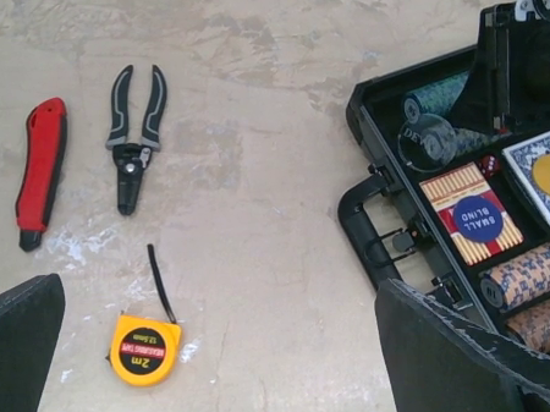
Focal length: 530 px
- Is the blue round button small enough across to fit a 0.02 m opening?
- No
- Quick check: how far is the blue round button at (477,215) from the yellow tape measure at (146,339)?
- Roughly 0.330 m.
